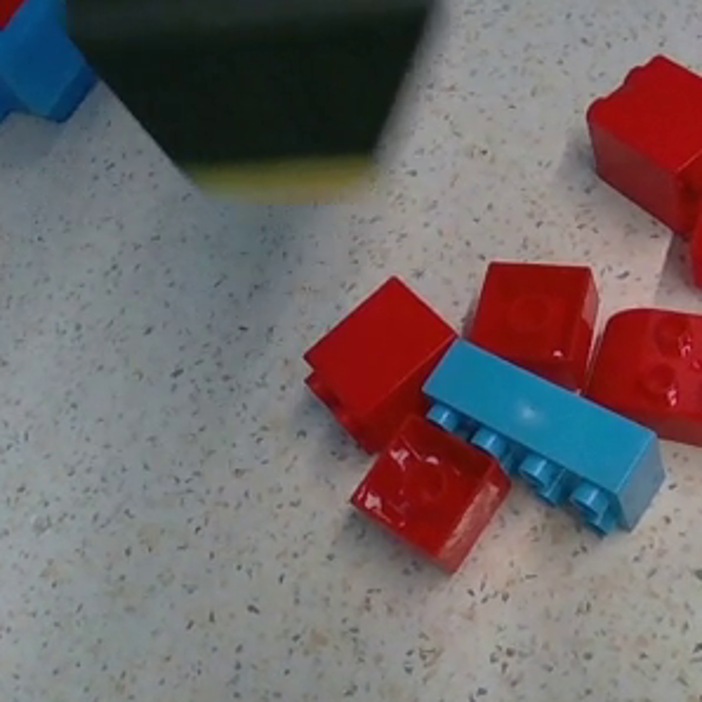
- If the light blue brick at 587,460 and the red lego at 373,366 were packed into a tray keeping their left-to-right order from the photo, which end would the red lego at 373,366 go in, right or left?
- Left.
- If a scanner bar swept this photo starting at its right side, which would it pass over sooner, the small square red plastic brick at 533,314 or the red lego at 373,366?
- The small square red plastic brick.
